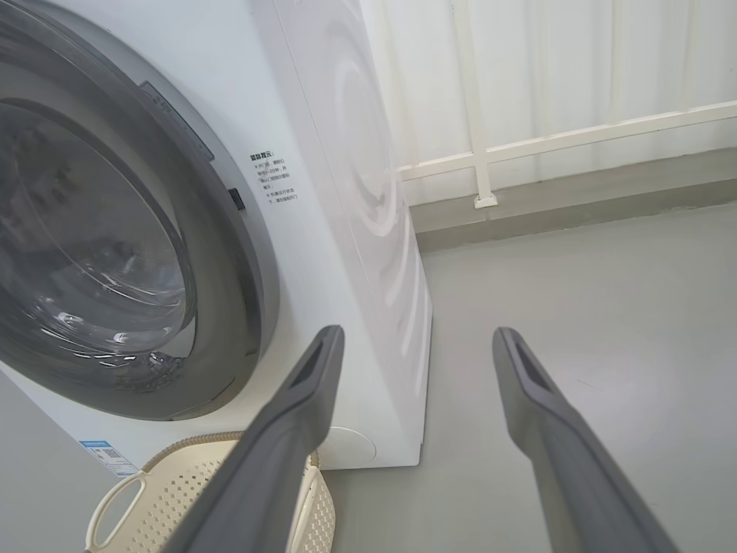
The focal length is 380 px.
Q1. which is deeper the spot at pixel <486, 362> or the spot at pixel <160, 259>
Tell me briefly.
A1. Probably the spot at pixel <486, 362>.

Q2. Estimate how far from the lens the spot at pixel <146, 100> is. Answer in a sentence.
A2. The depth is 30.7 cm.

Q3. what is distance of the spot at pixel <329, 461> to the camera
Answer in a sentence.
A3. The camera is 57.5 cm from the spot at pixel <329, 461>.

